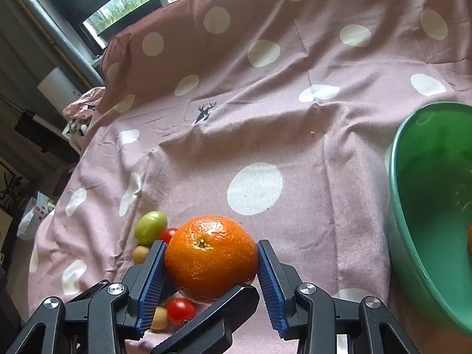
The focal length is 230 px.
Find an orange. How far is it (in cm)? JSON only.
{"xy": [211, 254], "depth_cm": 9.7}
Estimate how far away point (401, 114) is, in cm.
20.0
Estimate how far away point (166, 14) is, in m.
0.46
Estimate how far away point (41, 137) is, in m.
1.08
